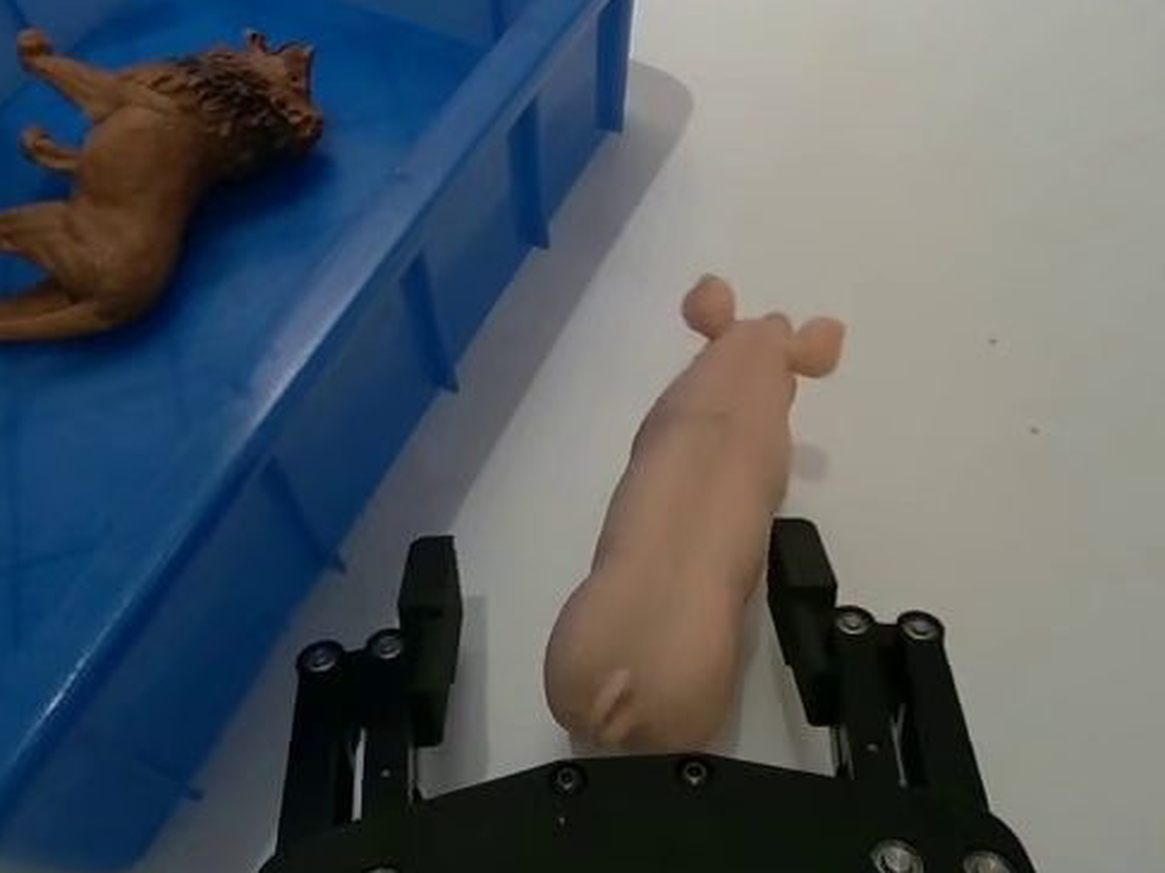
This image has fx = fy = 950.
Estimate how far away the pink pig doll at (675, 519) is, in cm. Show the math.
Actual size ≈ 2.7 cm
Edge pixels: (614, 498), (765, 551)
Size in pixels = √((765 − 614)² + (551 − 498)²) = 160 px
Distance = focal length × actual size / size in pixels = 950 × 2.7 / 160 = 16.0 cm
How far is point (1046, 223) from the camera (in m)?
0.257
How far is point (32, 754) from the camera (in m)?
0.111
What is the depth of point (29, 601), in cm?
19.3
